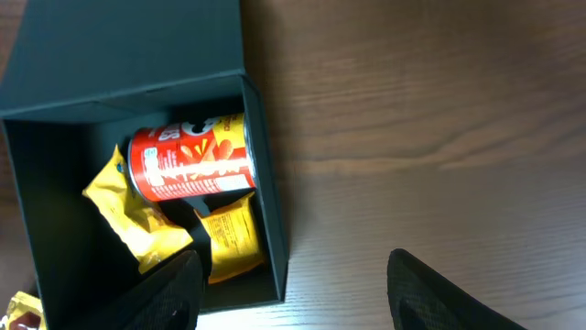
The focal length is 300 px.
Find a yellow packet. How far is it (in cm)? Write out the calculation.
Location: (229, 225)
Edges: (225, 207), (239, 274)
Apparent span = √((239 - 225)² + (274 - 207)²) = 68 px
Real span ≈ 6.5 cm
Distance from the camera = focal length × real span / apparent span = 300 × 6.5 / 68 = 28.7 cm
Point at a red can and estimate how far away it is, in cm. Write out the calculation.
Location: (189, 160)
Edges: (129, 168), (248, 150)
Apparent span = √((248 - 129)² + (168 - 150)²) = 120 px
Real span ≈ 9.8 cm
Distance from the camera = focal length × real span / apparent span = 300 × 9.8 / 120 = 24.5 cm
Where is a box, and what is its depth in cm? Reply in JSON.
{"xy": [124, 65], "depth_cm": 23.9}
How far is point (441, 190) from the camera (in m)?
0.303
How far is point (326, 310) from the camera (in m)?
0.314
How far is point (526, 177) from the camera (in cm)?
29.9
